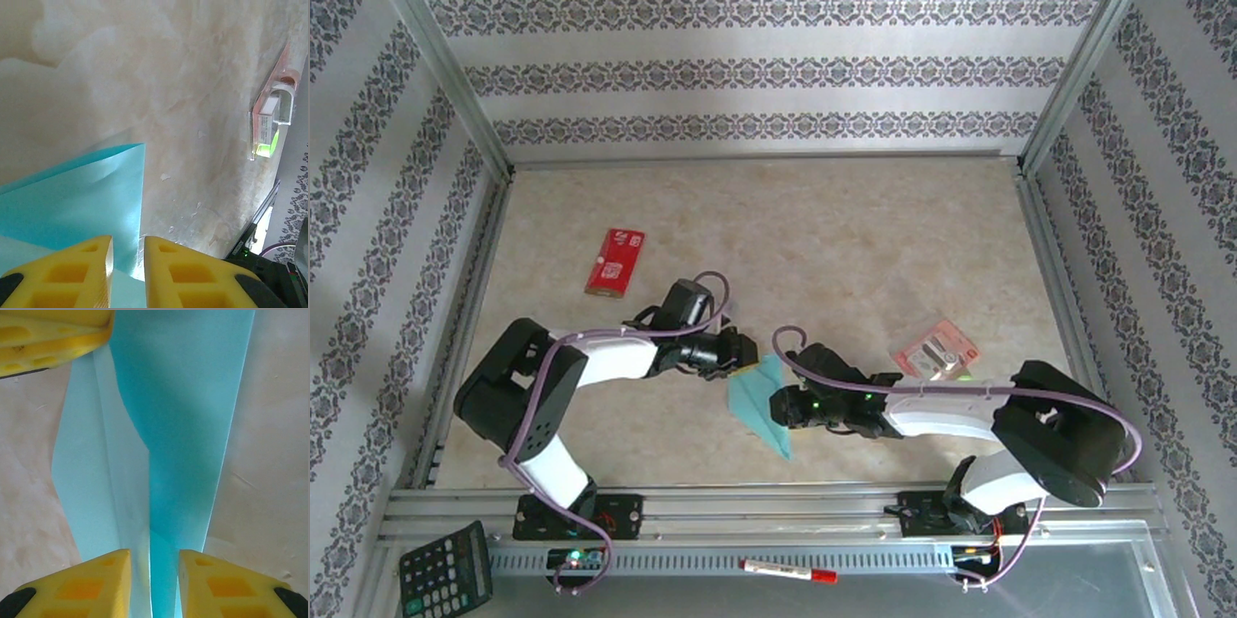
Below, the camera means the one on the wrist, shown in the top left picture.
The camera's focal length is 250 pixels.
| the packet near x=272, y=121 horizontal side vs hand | right |
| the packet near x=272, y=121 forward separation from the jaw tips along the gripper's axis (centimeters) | 21.6 |
